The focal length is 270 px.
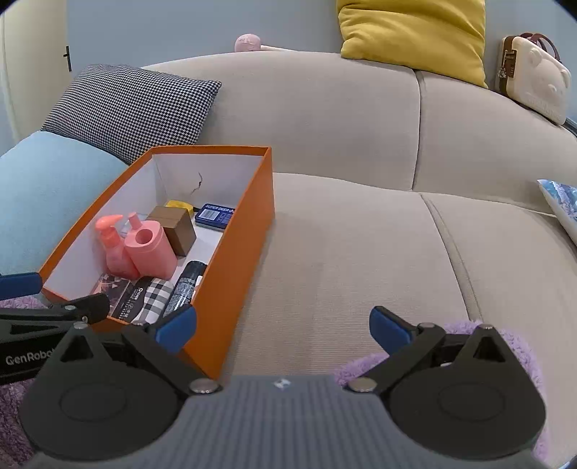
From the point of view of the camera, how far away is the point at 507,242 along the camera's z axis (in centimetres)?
39.5

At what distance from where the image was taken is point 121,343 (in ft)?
0.251

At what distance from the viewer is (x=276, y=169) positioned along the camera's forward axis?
587mm

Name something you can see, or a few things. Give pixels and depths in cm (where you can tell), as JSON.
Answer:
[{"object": "pink pump bottle", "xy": [113, 248], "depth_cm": 29.0}, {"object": "black spray can", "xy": [188, 284], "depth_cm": 30.5}, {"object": "blue tin", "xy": [216, 215], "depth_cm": 39.9}, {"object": "plaid pouch", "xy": [151, 297], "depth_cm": 29.8}, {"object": "yellow cushion", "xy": [414, 32]}, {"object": "orange box", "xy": [234, 281], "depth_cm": 27.7}]

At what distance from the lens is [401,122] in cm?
50.8

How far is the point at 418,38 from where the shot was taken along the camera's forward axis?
0.420 meters

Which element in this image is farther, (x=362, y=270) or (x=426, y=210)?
(x=426, y=210)

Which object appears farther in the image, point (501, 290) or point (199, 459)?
point (501, 290)

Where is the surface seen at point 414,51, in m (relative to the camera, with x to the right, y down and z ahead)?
(0.307, -0.466, 0.442)

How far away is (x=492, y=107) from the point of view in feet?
1.481

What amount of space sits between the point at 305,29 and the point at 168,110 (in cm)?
43.2

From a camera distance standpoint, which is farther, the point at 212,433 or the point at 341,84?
the point at 341,84

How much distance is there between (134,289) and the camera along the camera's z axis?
30.3cm

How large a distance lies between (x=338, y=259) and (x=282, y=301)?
0.108m

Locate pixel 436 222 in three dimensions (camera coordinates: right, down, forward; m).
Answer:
(0.291, -0.057, 0.448)

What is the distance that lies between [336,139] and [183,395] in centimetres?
58.0

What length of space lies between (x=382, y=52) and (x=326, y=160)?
30.2 centimetres

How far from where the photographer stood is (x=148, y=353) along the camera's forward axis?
0.071 m
